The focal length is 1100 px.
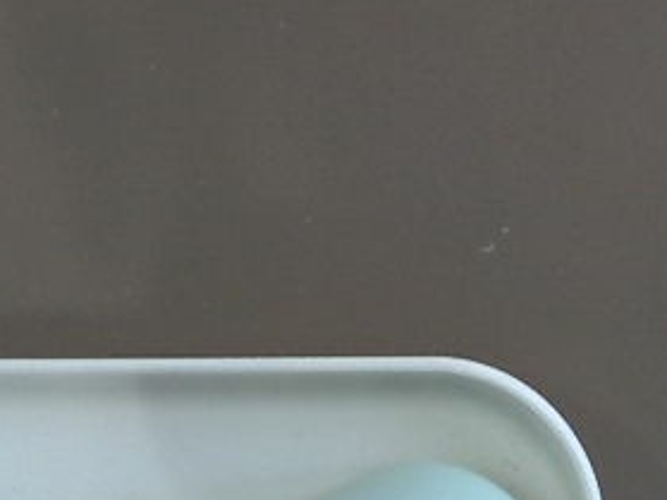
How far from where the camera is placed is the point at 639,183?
23.0 centimetres

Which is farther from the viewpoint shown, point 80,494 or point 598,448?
point 80,494

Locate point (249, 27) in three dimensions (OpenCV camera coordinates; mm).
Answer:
(-19, -51, 252)

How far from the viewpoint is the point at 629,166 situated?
23.1cm

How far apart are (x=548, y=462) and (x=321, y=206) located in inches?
2.98

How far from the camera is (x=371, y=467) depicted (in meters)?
0.252

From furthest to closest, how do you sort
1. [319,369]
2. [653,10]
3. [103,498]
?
[103,498], [319,369], [653,10]

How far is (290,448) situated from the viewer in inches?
10.15

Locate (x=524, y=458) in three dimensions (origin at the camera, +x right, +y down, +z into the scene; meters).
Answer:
(0.042, 0.045, 0.241)

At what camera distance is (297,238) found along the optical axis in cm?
25.4

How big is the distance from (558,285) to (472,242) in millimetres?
21

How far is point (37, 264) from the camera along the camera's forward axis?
0.898 feet

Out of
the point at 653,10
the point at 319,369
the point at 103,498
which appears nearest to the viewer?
the point at 653,10

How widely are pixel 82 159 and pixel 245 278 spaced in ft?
0.162

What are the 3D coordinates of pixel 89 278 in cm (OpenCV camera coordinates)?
(-5.8, 0.7, 27.0)

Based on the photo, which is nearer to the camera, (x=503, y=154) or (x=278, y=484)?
(x=503, y=154)

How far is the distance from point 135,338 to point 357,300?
56 mm

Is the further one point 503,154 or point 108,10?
point 108,10

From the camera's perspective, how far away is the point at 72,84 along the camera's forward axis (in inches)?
10.48

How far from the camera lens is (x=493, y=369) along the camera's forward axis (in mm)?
236

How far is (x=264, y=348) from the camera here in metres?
0.259

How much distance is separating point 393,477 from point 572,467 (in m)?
0.041
